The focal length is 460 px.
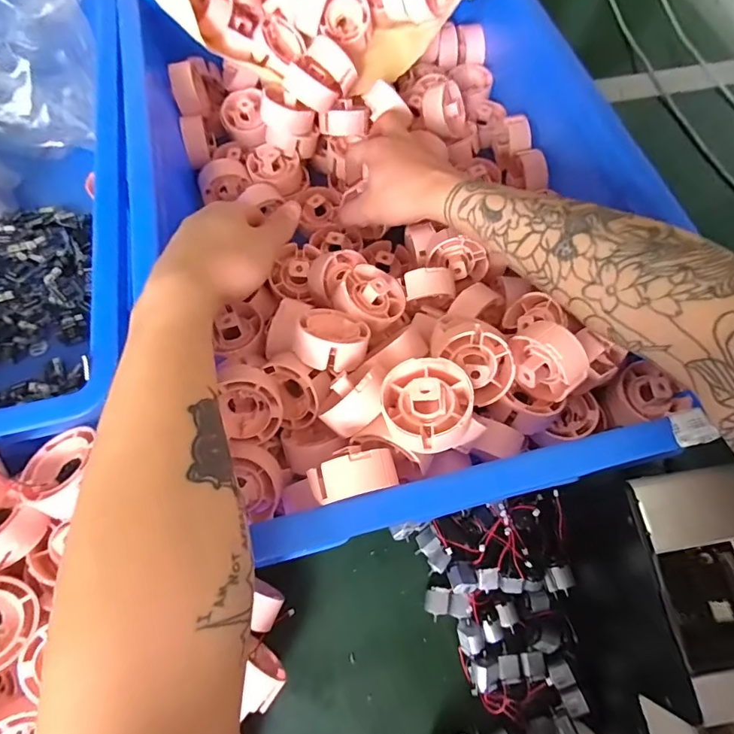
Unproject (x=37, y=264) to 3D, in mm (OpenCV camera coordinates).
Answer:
(-325, -101, 466)

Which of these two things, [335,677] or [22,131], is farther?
[22,131]

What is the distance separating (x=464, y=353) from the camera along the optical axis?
1.015ft

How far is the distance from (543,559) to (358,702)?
182mm

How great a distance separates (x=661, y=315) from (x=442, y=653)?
0.974ft

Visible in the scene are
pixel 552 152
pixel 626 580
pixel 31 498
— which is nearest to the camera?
pixel 31 498

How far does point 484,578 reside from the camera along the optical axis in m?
0.350

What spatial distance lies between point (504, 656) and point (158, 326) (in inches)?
13.55

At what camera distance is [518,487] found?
1.012 ft

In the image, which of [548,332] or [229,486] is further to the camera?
[548,332]

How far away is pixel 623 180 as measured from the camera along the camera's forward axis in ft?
1.251

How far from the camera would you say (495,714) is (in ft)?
1.088

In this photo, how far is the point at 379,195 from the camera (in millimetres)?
410

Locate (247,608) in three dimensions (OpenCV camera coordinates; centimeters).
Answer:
(-5.7, 11.6, 21.9)

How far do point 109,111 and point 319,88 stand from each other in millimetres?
195

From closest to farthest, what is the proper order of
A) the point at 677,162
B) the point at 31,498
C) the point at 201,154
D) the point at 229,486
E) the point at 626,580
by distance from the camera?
1. the point at 229,486
2. the point at 31,498
3. the point at 626,580
4. the point at 201,154
5. the point at 677,162

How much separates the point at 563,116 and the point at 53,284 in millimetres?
518

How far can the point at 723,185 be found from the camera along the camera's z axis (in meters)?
0.542

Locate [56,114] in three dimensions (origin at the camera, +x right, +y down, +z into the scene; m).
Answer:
(-0.322, -0.262, 0.493)

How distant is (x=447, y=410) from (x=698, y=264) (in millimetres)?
161

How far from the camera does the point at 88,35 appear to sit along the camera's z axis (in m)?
0.490

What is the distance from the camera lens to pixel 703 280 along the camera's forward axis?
0.807 feet

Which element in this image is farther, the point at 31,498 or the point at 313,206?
the point at 313,206
